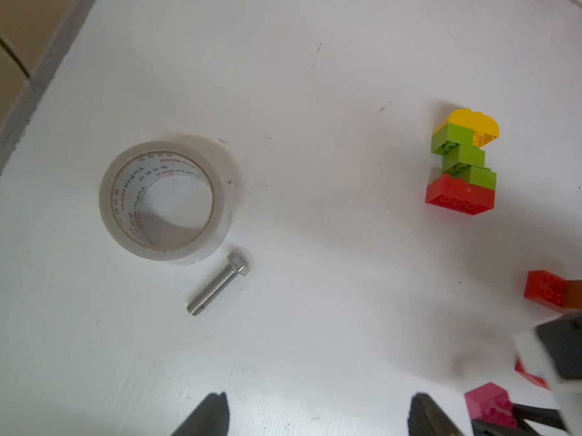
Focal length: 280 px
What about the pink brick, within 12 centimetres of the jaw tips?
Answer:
No
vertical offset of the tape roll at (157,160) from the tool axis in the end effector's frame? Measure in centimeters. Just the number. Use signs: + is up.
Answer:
+4
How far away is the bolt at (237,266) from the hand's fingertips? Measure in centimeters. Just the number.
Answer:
18
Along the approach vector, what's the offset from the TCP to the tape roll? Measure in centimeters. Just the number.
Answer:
19
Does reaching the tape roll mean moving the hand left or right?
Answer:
left
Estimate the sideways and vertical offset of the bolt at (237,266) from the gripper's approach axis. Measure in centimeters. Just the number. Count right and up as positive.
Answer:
[-7, -4]
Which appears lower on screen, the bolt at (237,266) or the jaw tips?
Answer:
The jaw tips
